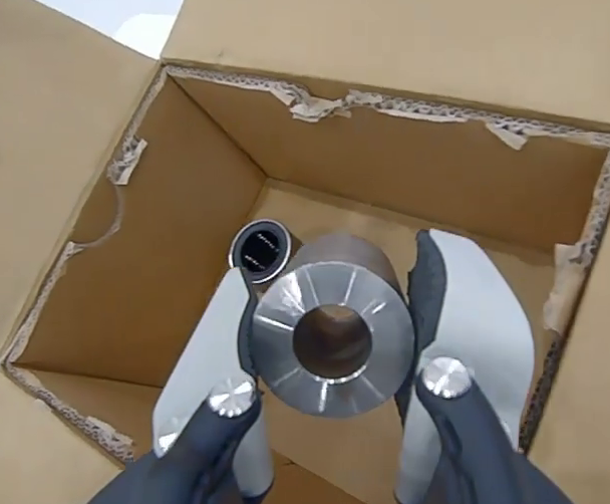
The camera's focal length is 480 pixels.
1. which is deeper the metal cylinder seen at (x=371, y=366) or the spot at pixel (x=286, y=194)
The spot at pixel (x=286, y=194)
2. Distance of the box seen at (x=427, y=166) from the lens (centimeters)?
29.6 cm
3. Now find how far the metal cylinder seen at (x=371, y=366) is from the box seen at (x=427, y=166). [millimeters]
219 mm
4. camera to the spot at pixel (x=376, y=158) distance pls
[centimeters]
31.8 cm
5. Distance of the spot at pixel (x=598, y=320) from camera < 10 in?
Yep
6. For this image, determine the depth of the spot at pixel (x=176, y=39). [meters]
0.340 m
